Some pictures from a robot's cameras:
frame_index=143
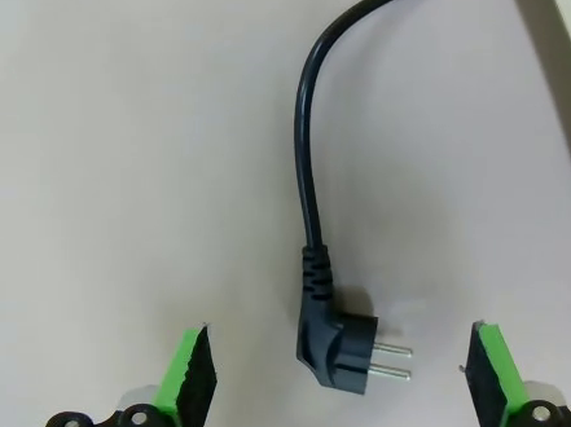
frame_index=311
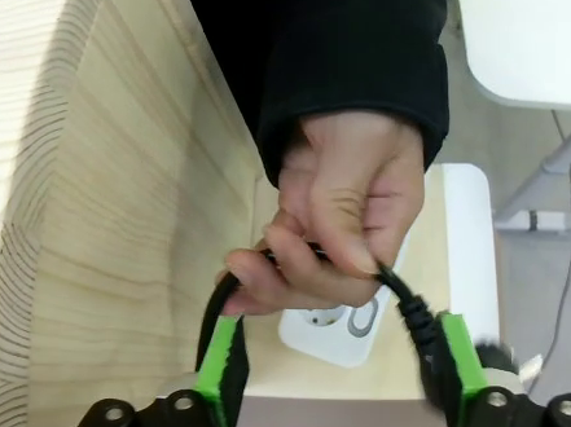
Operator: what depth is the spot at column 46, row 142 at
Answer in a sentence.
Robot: From the look of it, the spot at column 46, row 142 is 0.120 meters from the camera.
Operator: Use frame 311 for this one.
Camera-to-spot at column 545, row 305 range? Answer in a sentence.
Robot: The scene depth at the spot at column 545, row 305 is 1.177 meters.
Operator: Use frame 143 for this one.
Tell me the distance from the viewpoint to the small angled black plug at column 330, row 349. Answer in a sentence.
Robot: The camera is separated from the small angled black plug at column 330, row 349 by 0.196 meters.
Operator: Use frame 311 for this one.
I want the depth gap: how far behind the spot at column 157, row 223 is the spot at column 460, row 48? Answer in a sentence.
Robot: Taking the spot at column 157, row 223 as the reference, the spot at column 460, row 48 is farther away by 1.238 meters.
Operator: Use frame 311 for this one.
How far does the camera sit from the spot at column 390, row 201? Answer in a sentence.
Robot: The spot at column 390, row 201 appears at a camera distance of 0.201 meters.
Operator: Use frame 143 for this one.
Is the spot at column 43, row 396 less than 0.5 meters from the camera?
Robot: yes
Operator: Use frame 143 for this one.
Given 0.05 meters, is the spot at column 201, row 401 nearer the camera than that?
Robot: no
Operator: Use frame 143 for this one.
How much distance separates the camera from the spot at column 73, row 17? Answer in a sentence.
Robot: The spot at column 73, row 17 sits 0.201 meters from the camera.
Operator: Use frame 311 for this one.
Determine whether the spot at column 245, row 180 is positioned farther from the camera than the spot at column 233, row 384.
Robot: yes
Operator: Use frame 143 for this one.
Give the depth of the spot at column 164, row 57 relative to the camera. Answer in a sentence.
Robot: Relative to the camera, the spot at column 164, row 57 sits at a depth of 0.205 meters.
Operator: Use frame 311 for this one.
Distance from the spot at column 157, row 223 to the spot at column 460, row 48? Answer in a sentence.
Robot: The real-world distance between the spot at column 460, row 48 and the spot at column 157, row 223 is approximately 1.505 meters.
